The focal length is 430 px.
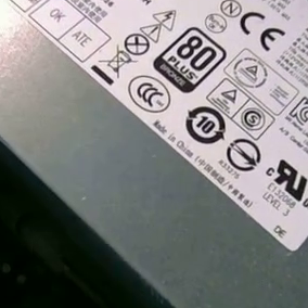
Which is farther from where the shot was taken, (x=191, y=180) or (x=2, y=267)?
(x=2, y=267)

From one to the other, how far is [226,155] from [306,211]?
0.054 ft

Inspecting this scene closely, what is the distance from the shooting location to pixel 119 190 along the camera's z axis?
7.0 centimetres

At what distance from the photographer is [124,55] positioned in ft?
0.259

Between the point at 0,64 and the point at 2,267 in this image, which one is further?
the point at 2,267

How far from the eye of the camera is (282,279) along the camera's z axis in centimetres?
6.8

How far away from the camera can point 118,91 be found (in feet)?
0.250

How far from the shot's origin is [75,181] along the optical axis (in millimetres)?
70

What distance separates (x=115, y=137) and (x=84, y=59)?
0.016 meters

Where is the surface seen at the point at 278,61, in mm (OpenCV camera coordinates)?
(23, -17, 83)

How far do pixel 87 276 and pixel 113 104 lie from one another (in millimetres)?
144

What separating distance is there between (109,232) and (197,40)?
0.130ft

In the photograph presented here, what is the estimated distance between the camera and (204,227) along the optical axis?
0.069 metres

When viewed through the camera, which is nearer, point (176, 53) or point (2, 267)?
point (176, 53)

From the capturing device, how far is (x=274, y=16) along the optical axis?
8.6 centimetres

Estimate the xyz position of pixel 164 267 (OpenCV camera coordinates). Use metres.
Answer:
(0.002, 0.018, 0.066)

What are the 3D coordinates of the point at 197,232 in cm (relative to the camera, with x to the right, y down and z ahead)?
(0.7, 1.3, 6.9)

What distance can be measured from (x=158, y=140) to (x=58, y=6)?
0.031 m

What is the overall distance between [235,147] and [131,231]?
0.92 inches

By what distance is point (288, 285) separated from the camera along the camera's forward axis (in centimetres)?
6.8

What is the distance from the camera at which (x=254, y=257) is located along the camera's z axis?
0.069 metres
